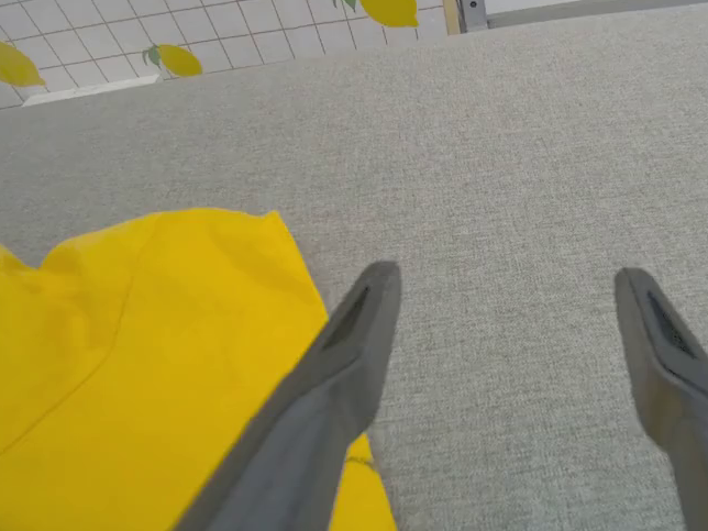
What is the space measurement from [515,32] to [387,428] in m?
0.28

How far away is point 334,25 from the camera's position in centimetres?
83.6

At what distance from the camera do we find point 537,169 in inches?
9.06

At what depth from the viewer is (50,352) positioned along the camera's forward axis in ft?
0.70

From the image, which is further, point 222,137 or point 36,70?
point 36,70

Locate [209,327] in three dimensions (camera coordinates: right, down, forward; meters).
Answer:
(-0.047, 0.021, 0.202)

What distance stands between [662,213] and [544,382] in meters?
0.09

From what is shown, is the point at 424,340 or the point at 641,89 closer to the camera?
the point at 424,340

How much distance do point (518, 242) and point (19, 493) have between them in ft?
0.57

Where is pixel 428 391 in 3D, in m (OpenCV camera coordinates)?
(0.024, 0.040, 0.174)

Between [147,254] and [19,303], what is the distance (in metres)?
0.05

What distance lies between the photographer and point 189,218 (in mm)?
226

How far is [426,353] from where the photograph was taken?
0.598 feet

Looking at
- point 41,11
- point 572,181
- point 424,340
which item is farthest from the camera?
point 41,11

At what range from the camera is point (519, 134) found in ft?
0.82

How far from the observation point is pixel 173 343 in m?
0.20

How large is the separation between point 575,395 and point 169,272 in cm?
15.0

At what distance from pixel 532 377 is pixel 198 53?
865mm

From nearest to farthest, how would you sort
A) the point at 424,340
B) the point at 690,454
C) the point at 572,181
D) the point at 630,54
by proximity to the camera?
the point at 690,454
the point at 424,340
the point at 572,181
the point at 630,54

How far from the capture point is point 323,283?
0.21 m

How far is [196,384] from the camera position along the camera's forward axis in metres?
0.19

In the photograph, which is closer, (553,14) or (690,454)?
(690,454)

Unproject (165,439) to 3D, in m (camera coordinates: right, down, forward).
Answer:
(-0.054, 0.051, 0.181)
